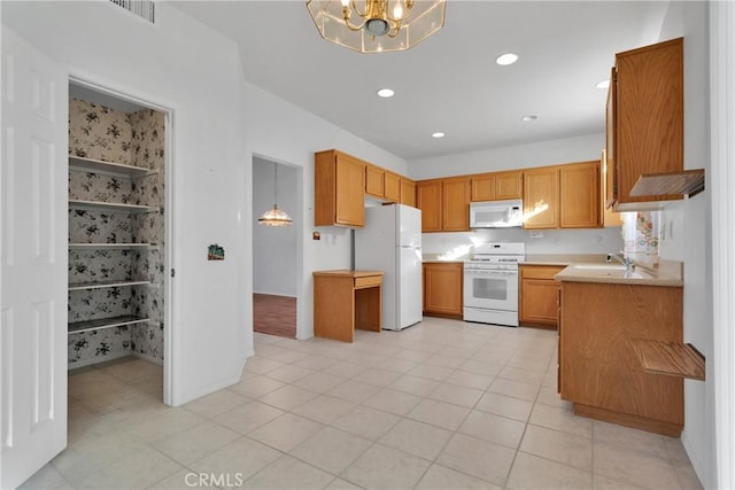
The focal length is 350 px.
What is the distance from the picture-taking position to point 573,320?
2.34 meters

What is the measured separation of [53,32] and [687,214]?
3583 mm

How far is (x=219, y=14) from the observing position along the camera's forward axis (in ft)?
8.30

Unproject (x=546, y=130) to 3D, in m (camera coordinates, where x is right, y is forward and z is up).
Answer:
(2.49, 4.86, 1.60)

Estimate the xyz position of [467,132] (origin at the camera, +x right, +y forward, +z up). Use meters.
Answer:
(1.43, 4.95, 1.60)

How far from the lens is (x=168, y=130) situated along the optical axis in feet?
8.20

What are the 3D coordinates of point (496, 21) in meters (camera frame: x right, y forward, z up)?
(0.94, 2.53, 1.63)

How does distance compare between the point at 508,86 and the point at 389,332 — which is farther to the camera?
the point at 389,332

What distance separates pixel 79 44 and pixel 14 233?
45.9 inches

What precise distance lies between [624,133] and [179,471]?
3.01 metres

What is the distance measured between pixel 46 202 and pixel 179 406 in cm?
153

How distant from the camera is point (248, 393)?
2672 mm

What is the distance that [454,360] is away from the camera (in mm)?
3439

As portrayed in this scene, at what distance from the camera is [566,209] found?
16.2ft

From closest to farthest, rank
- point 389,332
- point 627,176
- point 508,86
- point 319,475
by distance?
point 319,475, point 627,176, point 508,86, point 389,332

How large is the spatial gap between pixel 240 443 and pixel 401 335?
273 centimetres

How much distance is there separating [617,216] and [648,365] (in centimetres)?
327

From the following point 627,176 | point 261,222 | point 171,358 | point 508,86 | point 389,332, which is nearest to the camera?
point 627,176

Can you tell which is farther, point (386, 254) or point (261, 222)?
point (261, 222)

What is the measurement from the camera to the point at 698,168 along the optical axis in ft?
5.46

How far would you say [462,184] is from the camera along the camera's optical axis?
5.71 metres

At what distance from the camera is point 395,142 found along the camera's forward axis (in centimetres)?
547

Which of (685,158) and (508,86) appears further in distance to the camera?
(508,86)
